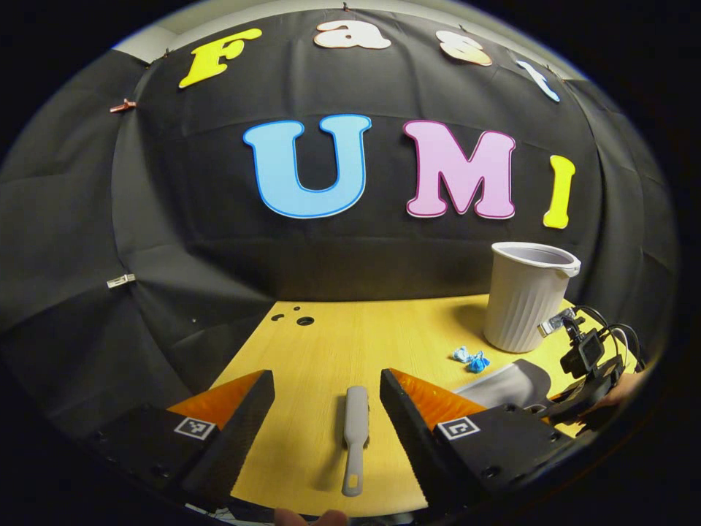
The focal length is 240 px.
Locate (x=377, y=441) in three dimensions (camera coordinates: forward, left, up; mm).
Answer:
(304, -62, -365)

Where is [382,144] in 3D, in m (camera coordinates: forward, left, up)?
(0.688, -0.118, 0.450)

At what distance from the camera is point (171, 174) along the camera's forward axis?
2.141ft

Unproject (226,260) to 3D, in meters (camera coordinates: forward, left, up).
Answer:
(0.788, 0.461, 0.013)

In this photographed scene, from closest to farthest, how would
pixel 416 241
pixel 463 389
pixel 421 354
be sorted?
pixel 463 389 < pixel 421 354 < pixel 416 241

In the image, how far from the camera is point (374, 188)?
2.412 ft

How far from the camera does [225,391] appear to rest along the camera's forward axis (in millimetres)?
106

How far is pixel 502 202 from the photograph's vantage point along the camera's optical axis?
737 millimetres

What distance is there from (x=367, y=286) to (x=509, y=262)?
507 mm

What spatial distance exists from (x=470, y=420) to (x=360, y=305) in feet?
2.692

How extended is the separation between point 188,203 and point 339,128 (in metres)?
0.631

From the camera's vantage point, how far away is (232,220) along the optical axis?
745mm

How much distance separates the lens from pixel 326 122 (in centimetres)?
64.0

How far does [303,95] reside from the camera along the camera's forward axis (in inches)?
23.88

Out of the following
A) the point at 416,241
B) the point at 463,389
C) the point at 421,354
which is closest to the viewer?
the point at 463,389

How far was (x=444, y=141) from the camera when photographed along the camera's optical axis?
671 millimetres

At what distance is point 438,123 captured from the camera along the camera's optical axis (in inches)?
25.31

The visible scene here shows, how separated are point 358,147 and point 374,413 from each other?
830 millimetres

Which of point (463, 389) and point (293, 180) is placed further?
point (293, 180)

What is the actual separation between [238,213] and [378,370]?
719 millimetres

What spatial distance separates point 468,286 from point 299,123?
92.4 centimetres

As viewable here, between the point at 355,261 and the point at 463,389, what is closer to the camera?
the point at 463,389

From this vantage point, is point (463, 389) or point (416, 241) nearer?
point (463, 389)
